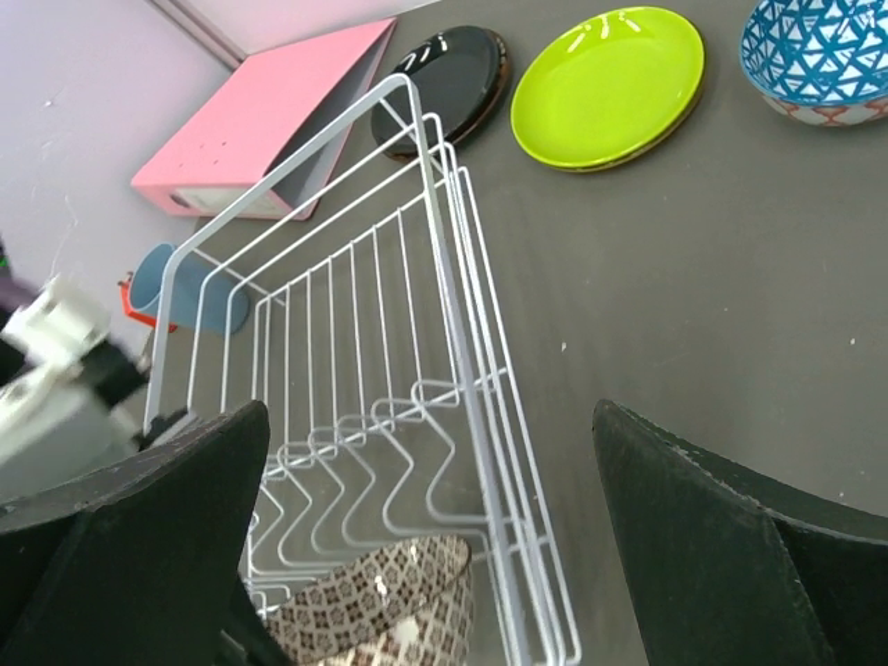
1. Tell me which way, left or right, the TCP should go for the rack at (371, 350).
Aligning the TCP with the rack at (371, 350) requires a shift to the left.
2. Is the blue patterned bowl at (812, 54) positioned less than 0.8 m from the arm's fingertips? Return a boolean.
True
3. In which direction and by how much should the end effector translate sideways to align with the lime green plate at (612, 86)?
Measured sideways from the fingers, the position of the lime green plate at (612, 86) is 14.2 cm to the right.
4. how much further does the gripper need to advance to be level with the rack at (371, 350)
The rack at (371, 350) lies ahead of the gripper tips, along the gripper axis, by 22.8 cm.
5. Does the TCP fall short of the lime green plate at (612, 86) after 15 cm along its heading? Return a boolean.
True
